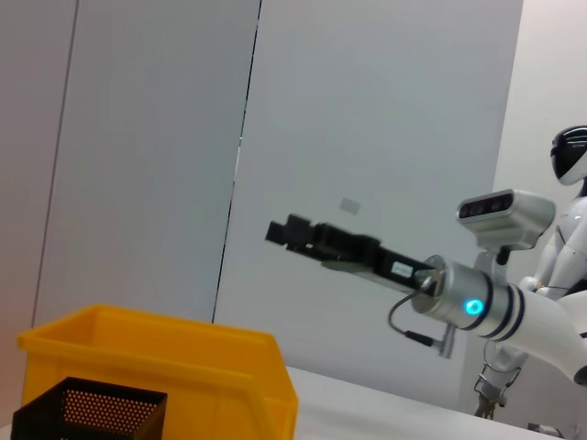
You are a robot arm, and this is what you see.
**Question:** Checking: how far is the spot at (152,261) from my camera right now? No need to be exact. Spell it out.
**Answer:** Seventy-four centimetres

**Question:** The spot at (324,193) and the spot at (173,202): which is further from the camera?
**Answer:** The spot at (324,193)

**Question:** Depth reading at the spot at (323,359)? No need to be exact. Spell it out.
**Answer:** Eighty-nine centimetres

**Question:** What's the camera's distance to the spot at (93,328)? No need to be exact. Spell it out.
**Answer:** Fifty-five centimetres

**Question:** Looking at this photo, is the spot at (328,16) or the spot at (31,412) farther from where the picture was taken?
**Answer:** The spot at (328,16)

